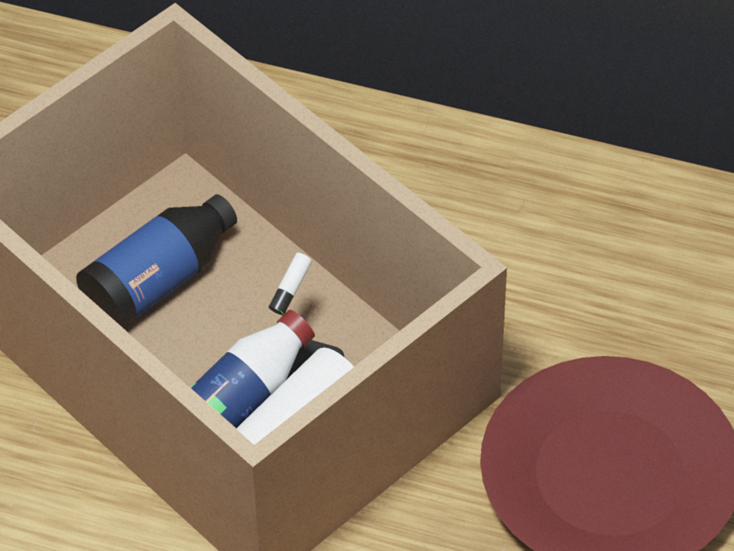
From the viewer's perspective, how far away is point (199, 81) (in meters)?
2.295

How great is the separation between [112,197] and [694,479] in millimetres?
550

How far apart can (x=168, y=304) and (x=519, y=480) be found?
1.097 feet

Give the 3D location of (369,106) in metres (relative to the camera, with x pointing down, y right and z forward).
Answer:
(-0.147, 0.002, 2.433)

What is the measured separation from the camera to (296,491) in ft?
6.809

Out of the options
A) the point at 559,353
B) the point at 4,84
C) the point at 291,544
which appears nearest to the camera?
the point at 291,544

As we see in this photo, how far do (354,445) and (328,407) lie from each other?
0.259ft

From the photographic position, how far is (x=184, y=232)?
2274 mm

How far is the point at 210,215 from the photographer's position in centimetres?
229.9

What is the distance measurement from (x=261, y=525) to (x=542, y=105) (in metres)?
0.685

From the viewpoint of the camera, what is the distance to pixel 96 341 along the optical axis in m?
2.094

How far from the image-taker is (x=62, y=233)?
233.3 cm

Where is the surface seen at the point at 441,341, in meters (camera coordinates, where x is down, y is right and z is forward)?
(0.050, 0.056, 2.103)

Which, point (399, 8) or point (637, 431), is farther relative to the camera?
point (399, 8)

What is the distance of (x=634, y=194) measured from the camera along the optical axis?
2.370 metres

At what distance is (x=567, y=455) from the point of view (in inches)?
86.75

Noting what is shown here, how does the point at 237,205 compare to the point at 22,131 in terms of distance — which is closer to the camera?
the point at 22,131

